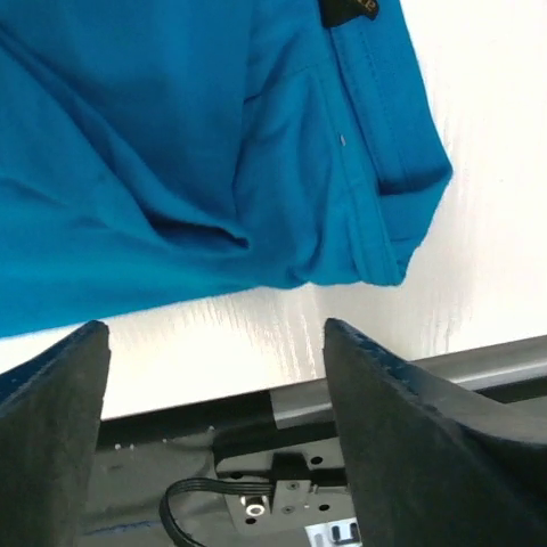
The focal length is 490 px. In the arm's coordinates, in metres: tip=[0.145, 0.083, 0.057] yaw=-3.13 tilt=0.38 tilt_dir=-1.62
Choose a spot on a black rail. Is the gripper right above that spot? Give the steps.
Black rail: pixel (210, 422)
Going straight down, the gripper lands at: (214, 266)
Gap right in the image ≈ -0.002 m
Gap up in the image ≈ -0.089 m
Image right, in the arm's axes = (cos(yaw), sin(yaw)) = (cos(-3.13), sin(-3.13)) = (-1.000, -0.012)
Image up, in the arm's axes = (-sin(yaw), cos(yaw)) = (0.012, -1.000)
Move = gap right × image right + gap up × image up = -0.002 × (-1.000, -0.012) + (-0.089) × (0.012, -1.000) = (0.001, 0.089) m
Target = tip + move = (0.145, 0.083) + (0.001, 0.089) = (0.146, 0.172) m
Length of the move = √(0.001² + 0.089²) = 0.089 m
Lined up (within 0.02 m)? 0.089 ≥ 0.02, so no
